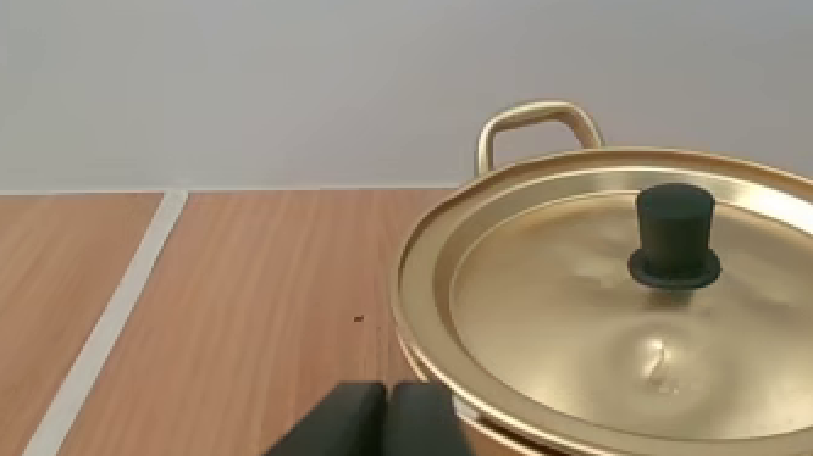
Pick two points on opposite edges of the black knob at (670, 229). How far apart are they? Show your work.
Actual size ≈ 3.2 cm
Edges: (667, 183), (676, 287)
Size in the image = √((676 − 667)² + (287 − 183)²) = 104 px
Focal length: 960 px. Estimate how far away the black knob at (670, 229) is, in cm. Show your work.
Depth = focal length × actual size / size in the image = 960 × 3.2 / 104 = 29.5 cm
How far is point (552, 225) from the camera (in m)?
0.33
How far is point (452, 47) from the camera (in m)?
0.47
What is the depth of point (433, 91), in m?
0.48
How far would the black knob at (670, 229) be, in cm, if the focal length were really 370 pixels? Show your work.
Depth = focal length × actual size / size in the image = 370 × 3.2 / 104 = 11.4 cm
